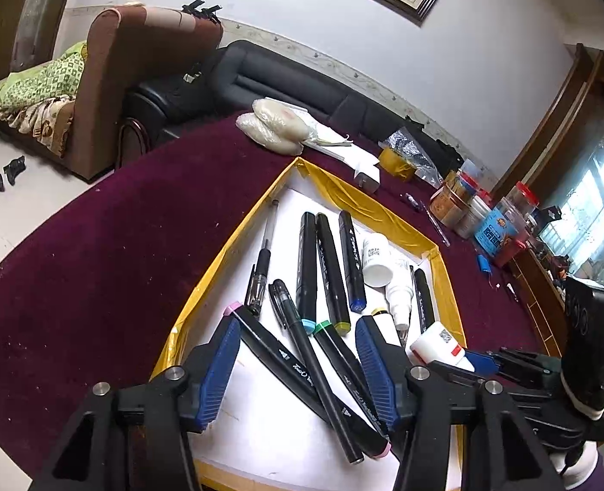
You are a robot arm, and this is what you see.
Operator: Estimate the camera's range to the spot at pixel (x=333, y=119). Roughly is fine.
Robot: 1.4 m or so.
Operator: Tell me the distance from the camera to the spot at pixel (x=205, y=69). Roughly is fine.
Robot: The depth is 1.3 m.
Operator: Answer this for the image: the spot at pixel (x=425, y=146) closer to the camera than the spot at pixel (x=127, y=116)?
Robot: No
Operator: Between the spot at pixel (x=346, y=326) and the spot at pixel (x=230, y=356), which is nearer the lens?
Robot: Closer: the spot at pixel (x=230, y=356)
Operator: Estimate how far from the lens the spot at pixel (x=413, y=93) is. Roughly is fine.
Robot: Maybe 1.5 m.
